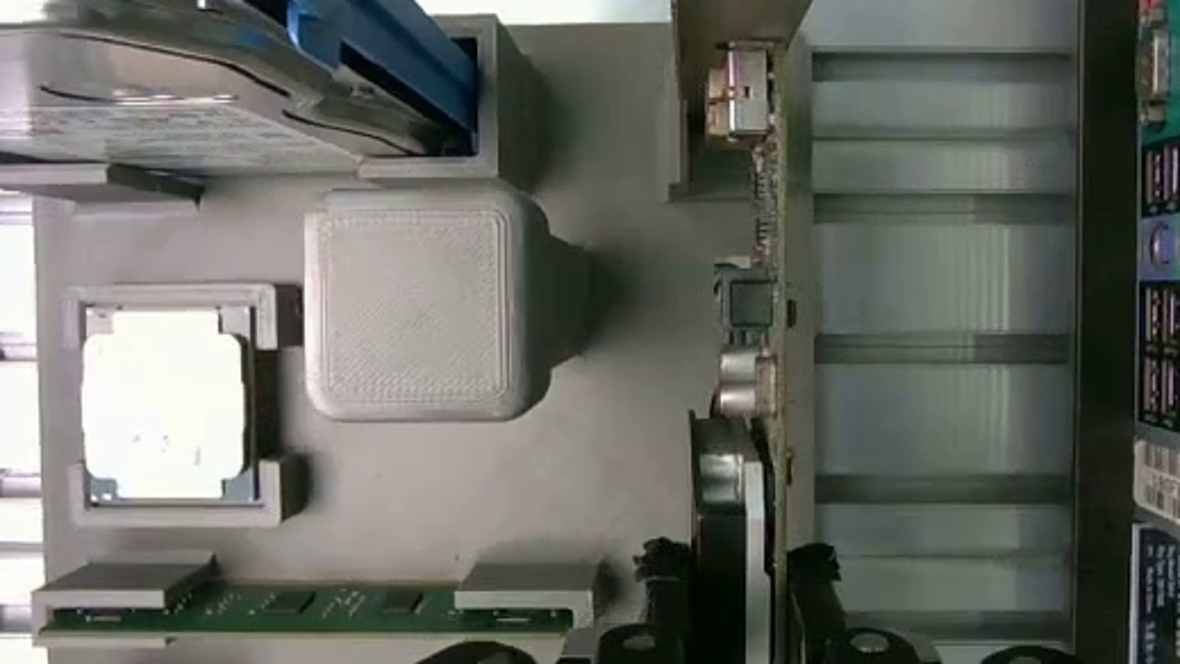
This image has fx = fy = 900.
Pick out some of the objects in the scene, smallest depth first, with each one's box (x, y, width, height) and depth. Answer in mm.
gray plastic block: [305, 180, 282, 241], 108 mm
gray plastic block: [357, 16, 189, 175], 220 mm
gray plastic block: [455, 555, 145, 73], 236 mm
gray plastic block: [32, 550, 184, 84], 236 mm
cpu processor: [70, 284, 232, 244], 236 mm
green ram stick: [39, 580, 532, 59], 237 mm

